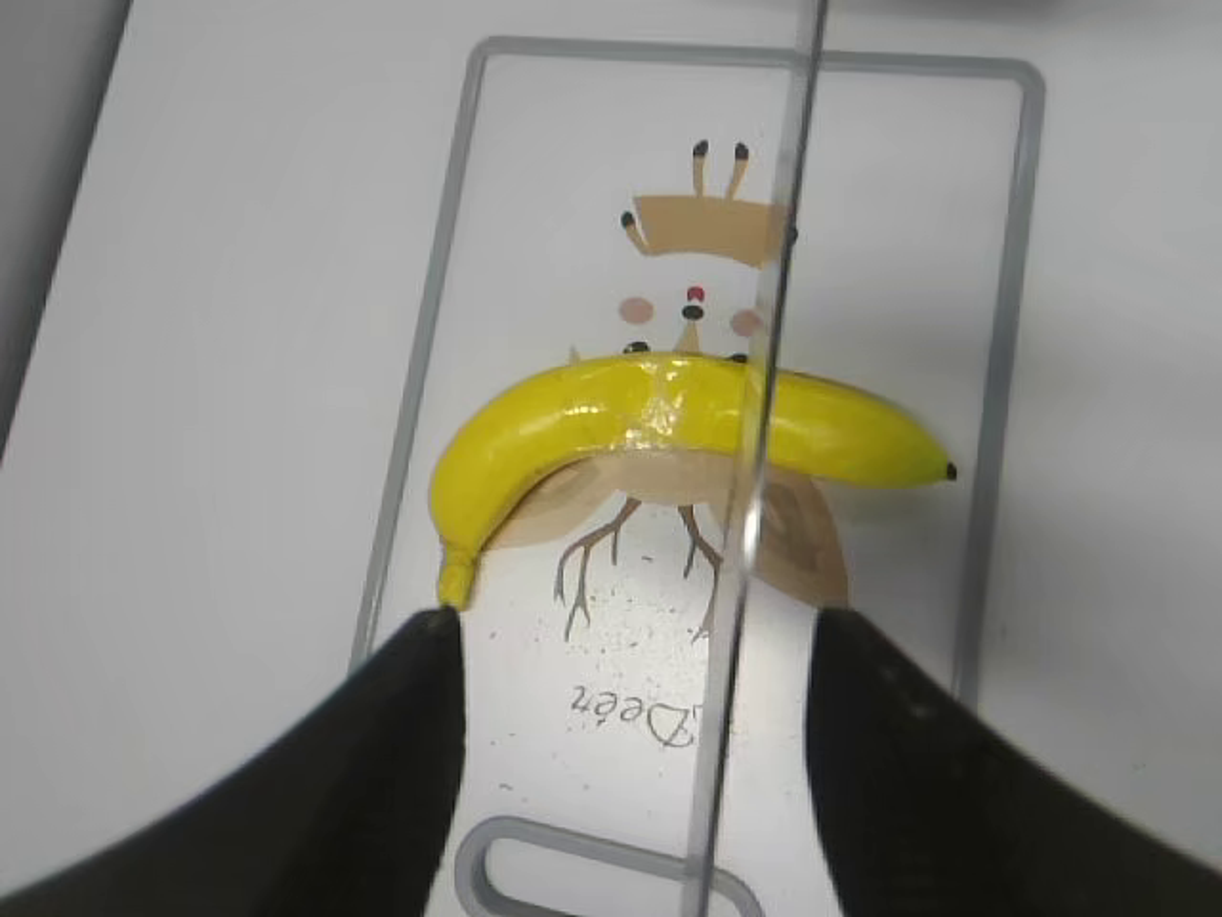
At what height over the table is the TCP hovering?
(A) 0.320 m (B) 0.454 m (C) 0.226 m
(C) 0.226 m
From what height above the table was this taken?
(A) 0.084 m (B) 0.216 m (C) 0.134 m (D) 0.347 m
(D) 0.347 m
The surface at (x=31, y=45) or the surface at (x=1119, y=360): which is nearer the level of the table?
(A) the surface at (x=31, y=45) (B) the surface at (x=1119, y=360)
(B) the surface at (x=1119, y=360)
